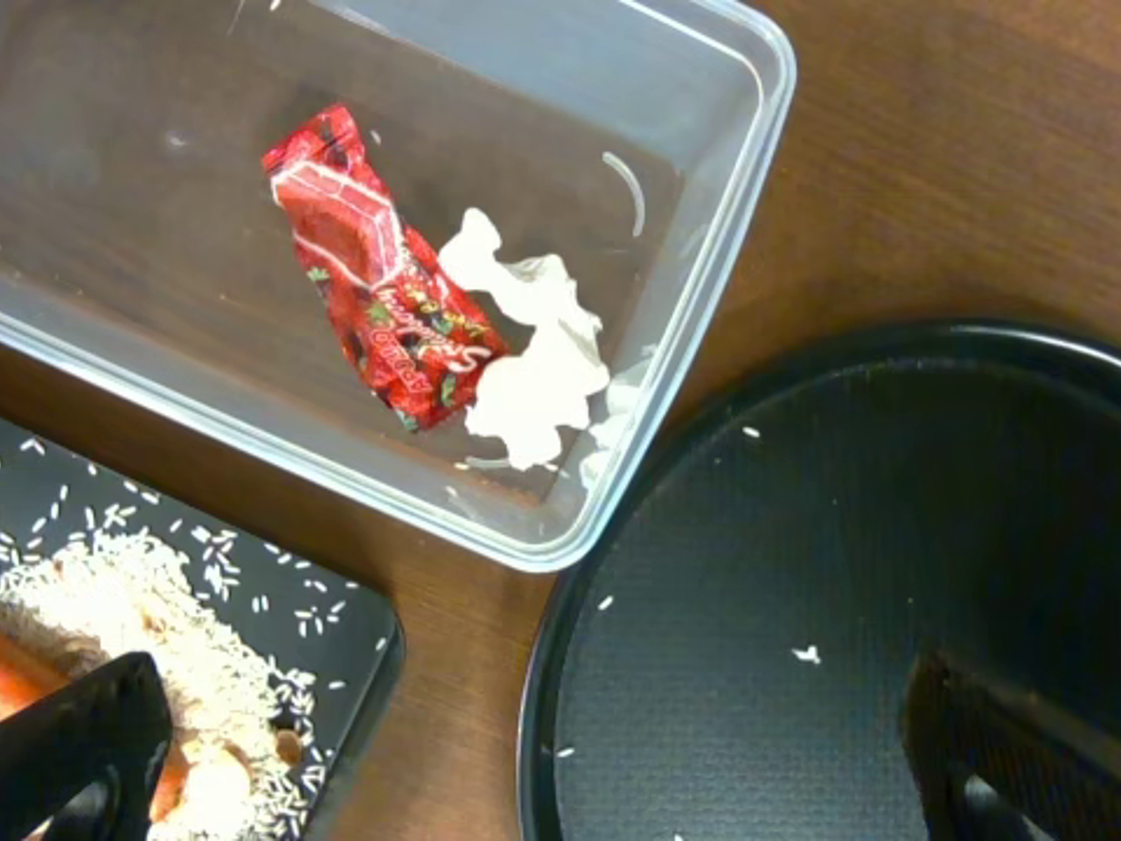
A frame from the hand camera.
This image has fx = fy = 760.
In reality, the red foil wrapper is 4.7 centimetres wide.
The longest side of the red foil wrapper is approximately 12.9 centimetres.
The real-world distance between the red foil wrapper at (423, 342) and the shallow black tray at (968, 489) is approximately 24.1 centimetres.
